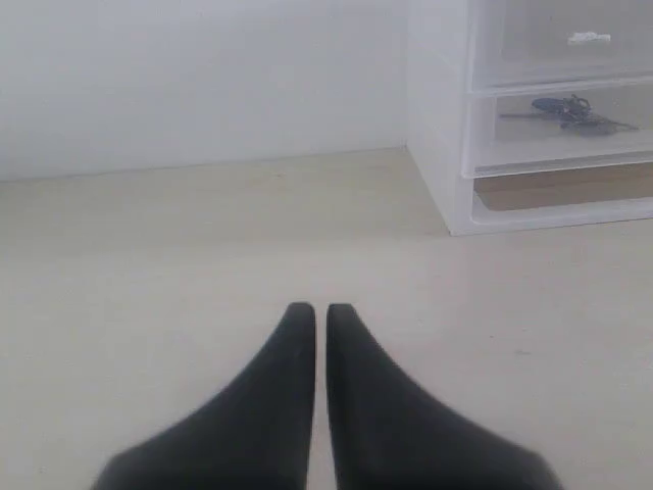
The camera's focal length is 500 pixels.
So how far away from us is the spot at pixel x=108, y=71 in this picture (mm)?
602 millimetres
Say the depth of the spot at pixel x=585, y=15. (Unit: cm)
38.9 centimetres
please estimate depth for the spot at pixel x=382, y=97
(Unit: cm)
64.1 centimetres
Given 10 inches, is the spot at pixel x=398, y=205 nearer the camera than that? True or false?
false
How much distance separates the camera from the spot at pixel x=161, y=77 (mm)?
609 millimetres
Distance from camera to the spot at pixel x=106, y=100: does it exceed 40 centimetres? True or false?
true
